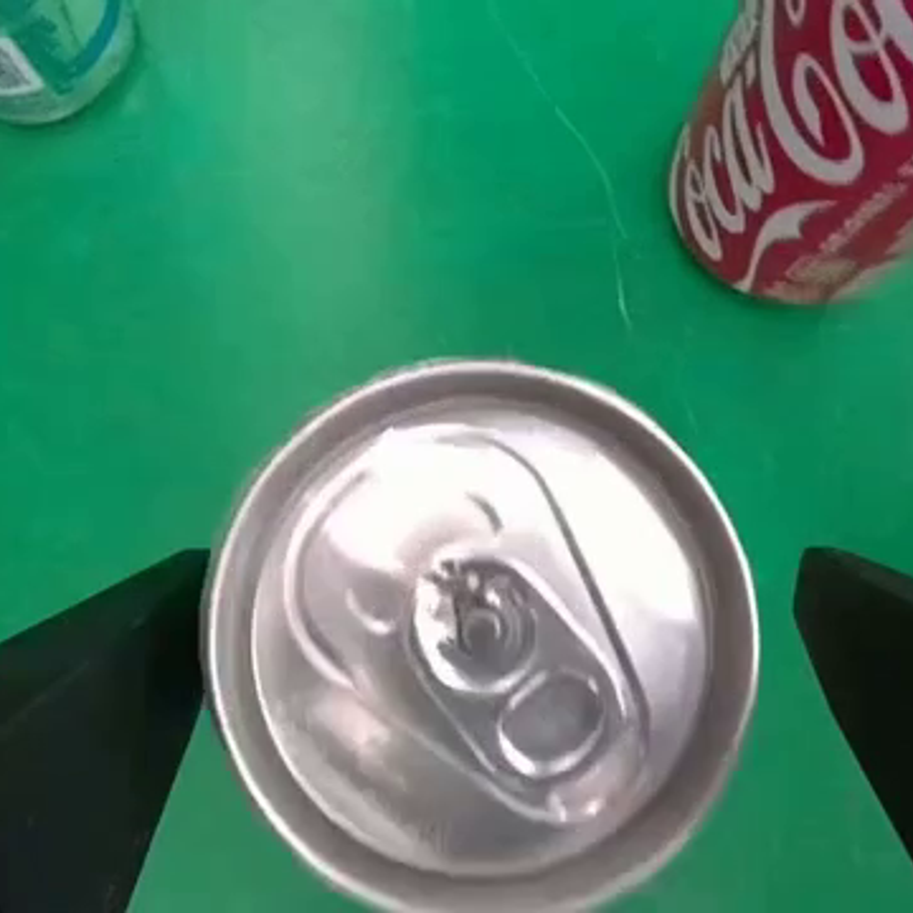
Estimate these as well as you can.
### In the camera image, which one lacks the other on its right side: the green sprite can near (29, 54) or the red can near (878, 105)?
The red can

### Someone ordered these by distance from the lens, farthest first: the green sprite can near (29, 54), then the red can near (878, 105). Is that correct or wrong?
Correct

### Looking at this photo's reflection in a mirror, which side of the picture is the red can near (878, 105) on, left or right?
Left

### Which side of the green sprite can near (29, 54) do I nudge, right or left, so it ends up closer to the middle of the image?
Left

